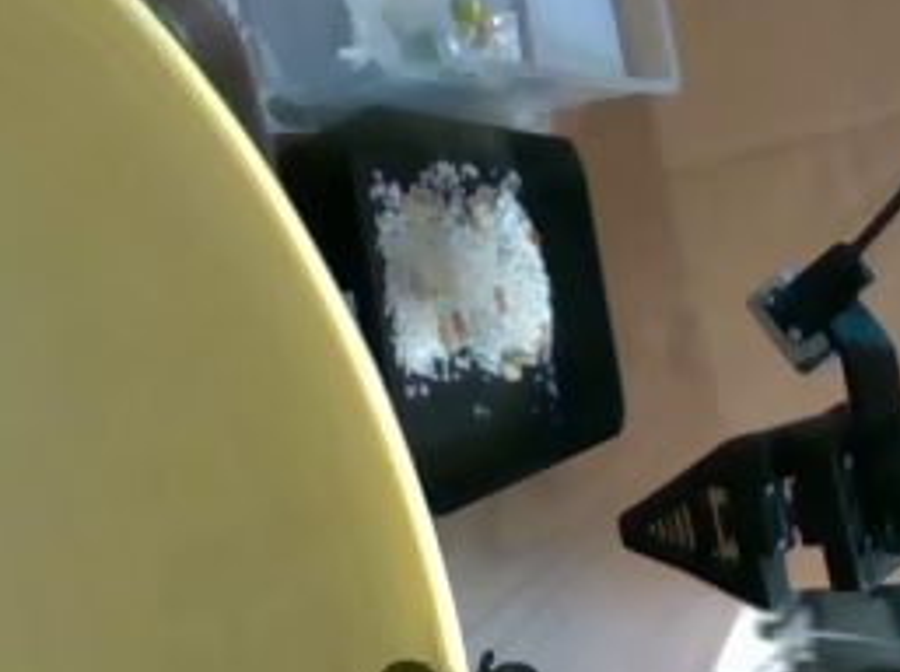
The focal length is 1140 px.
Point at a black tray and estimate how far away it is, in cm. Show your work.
Position in the image: (495, 432)
Opposite edges: (403, 112), (562, 459)
Apparent span = sqrt((562 - 403)**2 + (459 - 112)**2) = 382 px
Physical span ~ 22.1 cm
Depth = focal length * physical span / apparent span = 1140 * 22.1 / 382 = 66.0 cm
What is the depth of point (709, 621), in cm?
93.3
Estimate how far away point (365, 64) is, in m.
0.559
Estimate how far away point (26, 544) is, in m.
0.135
